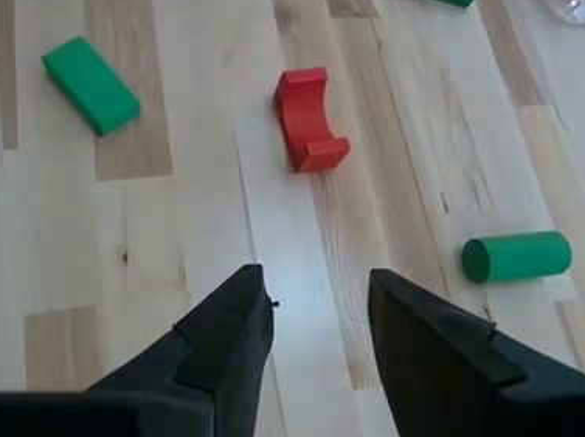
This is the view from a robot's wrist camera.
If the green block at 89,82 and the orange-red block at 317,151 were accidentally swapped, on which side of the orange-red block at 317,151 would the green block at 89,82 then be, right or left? right
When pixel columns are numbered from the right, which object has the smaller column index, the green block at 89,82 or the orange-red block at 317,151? the orange-red block
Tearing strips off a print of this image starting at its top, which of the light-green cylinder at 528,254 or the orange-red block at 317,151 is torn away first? the orange-red block
